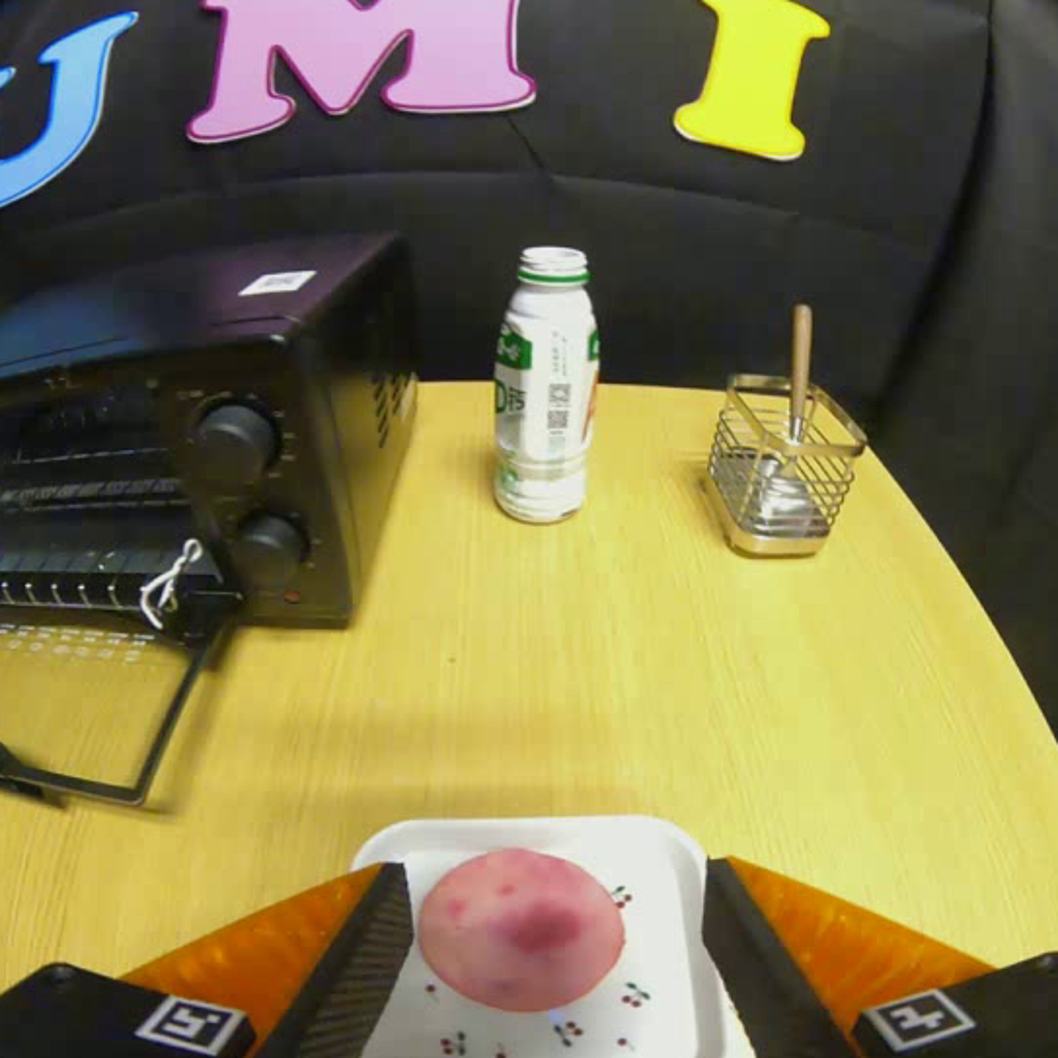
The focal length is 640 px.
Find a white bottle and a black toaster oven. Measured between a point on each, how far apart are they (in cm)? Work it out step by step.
White bottle: pixel (544, 388), depth ≈ 35.8 cm
Black toaster oven: pixel (162, 441), depth ≈ 24.0 cm
Gap in the image plane ≈ 18.3 cm
Depth gap = 35.8 − 24.0 = 11.8 cm
Straight-line distance = √(gap in the image plane² + depth gap²) = √(18.3² + 11.8²) = 21.8 cm
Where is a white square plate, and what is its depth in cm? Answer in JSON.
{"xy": [645, 1037], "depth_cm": 20.2}
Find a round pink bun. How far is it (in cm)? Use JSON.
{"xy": [521, 928], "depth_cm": 23.5}
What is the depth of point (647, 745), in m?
0.313
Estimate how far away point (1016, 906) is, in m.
0.239
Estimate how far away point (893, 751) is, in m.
0.315
